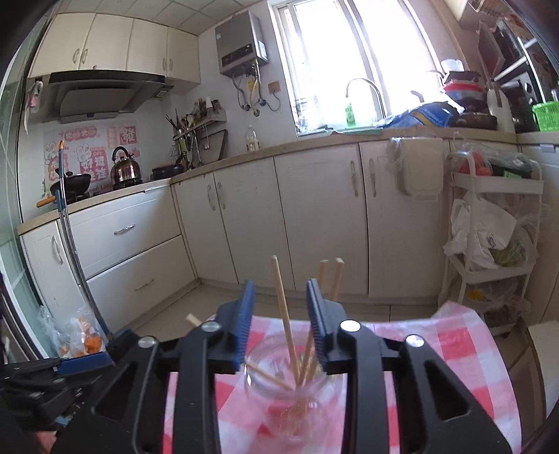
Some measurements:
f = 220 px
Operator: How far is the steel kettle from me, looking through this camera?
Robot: 3.7 feet.
